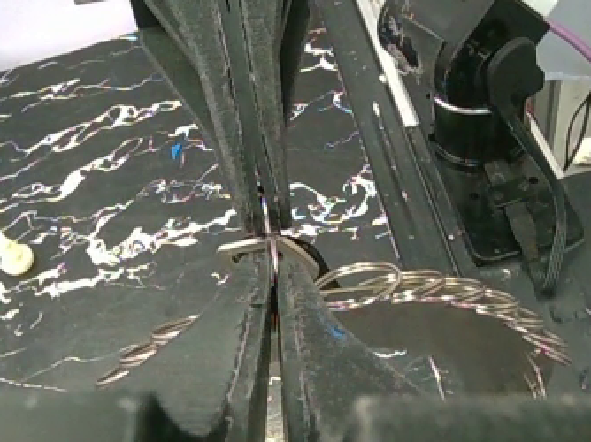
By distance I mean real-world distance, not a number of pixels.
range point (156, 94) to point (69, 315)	21.7 cm
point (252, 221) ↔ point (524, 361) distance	28.2 cm
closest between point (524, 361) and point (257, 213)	point (257, 213)
